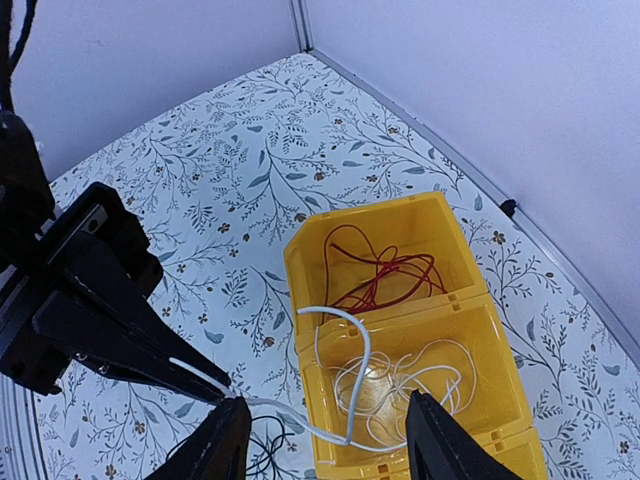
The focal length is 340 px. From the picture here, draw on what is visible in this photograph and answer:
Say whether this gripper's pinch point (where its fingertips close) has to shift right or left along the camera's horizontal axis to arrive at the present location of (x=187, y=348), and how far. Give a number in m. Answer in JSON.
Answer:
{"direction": "left", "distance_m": 0.052}

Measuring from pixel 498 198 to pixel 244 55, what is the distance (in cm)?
63.7

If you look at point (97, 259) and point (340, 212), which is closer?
point (97, 259)

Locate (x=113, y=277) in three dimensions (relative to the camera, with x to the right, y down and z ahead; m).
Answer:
(-0.083, 0.016, 0.118)

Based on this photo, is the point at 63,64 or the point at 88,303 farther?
the point at 63,64

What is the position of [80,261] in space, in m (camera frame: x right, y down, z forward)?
(-0.097, 0.010, 0.114)

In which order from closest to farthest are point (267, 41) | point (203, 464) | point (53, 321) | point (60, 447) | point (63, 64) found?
1. point (203, 464)
2. point (53, 321)
3. point (60, 447)
4. point (63, 64)
5. point (267, 41)

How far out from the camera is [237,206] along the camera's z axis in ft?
1.534

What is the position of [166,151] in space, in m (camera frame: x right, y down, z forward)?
(-0.286, -0.159, 0.572)

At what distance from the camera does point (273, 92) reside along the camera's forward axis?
62.6cm

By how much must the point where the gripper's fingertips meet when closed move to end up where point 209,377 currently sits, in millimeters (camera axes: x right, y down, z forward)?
(-43, 0, 23)

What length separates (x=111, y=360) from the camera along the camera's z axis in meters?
0.104

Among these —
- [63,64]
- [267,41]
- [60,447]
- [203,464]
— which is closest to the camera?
[203,464]

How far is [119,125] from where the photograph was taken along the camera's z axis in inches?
26.40

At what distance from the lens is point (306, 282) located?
0.339m

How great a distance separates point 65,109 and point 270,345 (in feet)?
2.231

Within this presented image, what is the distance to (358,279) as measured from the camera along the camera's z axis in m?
0.376

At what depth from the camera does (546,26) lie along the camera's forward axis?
0.244 m

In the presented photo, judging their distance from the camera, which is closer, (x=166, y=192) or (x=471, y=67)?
(x=471, y=67)

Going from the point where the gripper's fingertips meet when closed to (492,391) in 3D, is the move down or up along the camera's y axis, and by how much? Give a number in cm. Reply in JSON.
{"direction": "down", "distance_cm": 8.5}

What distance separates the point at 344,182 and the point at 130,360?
1.282 feet

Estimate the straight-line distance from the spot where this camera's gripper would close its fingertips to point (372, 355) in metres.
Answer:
0.244

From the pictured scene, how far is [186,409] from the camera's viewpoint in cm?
31.8

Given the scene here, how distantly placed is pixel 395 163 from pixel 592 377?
0.379 meters

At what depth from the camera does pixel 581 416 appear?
0.249m

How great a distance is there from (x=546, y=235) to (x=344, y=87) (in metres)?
0.436

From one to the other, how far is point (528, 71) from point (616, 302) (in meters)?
0.296
